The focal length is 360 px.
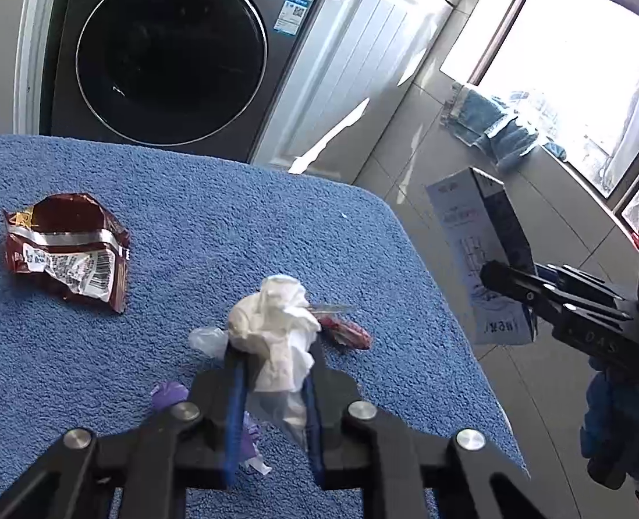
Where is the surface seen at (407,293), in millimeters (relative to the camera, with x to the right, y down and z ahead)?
(102, 39, 404)

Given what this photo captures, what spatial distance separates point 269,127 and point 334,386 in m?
1.02

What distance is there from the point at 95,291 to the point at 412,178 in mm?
980

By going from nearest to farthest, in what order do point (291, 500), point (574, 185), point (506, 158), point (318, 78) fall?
point (291, 500) < point (574, 185) < point (506, 158) < point (318, 78)

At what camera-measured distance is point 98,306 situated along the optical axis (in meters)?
0.22

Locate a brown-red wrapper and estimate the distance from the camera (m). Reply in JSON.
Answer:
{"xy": [67, 252], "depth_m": 0.225}

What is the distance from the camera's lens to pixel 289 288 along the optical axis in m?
0.12

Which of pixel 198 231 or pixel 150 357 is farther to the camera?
pixel 198 231

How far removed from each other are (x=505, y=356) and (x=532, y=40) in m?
0.91

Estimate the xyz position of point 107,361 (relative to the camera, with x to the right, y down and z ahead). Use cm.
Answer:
(-13.6, 6.8, 19.7)

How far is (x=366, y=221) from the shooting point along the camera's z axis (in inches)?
18.62

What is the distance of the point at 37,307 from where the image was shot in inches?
7.53

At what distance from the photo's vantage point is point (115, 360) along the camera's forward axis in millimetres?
202

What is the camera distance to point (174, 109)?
0.80m

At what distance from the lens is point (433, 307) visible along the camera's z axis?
0.41 m

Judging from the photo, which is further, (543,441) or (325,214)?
(543,441)

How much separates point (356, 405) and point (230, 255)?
253mm

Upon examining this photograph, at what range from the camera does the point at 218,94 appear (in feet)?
2.68

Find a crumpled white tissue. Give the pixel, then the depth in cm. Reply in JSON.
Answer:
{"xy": [276, 323], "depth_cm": 10.7}
